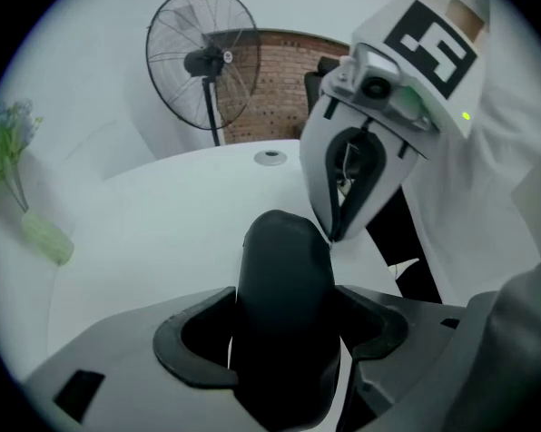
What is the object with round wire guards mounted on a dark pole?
A fan

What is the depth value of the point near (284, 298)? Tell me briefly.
0.09 m.

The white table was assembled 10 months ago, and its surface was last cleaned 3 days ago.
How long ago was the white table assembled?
10 months ago

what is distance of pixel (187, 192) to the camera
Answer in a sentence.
Pixel (187, 192) sits about 0.21 m away.

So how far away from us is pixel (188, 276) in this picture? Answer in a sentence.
That's 0.13 m.

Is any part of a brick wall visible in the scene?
Yes, in the background.

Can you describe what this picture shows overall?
A gripper in the foreground holds a smooth, dark, rounded object over a white table. Another gripper with a black-and-white square marker reaches in from the upper right. Flowers stand at the left, and a fan and a patch of brick wall are in the background.

